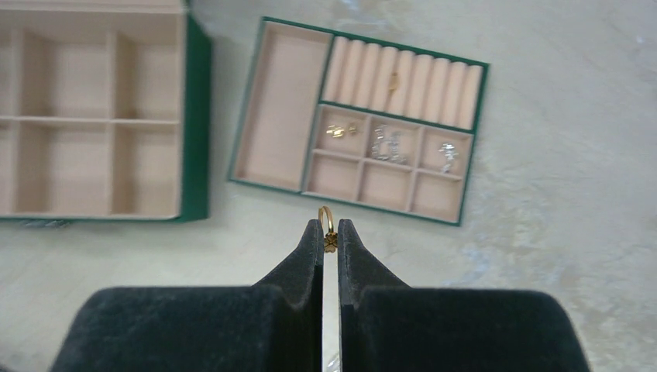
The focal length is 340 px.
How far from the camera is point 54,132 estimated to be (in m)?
0.31

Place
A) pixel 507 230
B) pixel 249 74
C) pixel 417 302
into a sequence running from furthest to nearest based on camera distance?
pixel 507 230 → pixel 249 74 → pixel 417 302

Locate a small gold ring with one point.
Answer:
(325, 219)

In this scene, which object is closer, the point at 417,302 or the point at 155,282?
the point at 417,302

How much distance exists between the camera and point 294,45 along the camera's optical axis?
0.32 metres

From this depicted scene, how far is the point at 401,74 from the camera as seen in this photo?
31.0 cm

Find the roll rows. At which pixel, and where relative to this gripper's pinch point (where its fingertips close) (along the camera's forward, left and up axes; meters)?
(393, 80), offset (0.161, -0.056, 0.118)

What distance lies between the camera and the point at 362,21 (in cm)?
33.0

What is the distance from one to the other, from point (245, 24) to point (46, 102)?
0.20 m

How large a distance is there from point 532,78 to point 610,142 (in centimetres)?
10.2

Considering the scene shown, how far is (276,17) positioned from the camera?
328 millimetres

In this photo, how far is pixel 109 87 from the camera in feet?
0.94

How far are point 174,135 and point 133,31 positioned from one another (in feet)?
0.31

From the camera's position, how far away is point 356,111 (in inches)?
12.08

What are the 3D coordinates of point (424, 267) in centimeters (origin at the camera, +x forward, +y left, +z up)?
(32.5, -8.6, -7.4)

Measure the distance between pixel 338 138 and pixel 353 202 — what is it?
2.50 inches

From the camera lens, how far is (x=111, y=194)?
287 millimetres

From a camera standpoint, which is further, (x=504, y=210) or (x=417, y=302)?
(x=504, y=210)

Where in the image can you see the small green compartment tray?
(280,108)

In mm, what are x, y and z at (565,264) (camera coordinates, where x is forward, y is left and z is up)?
(329, -229, -72)
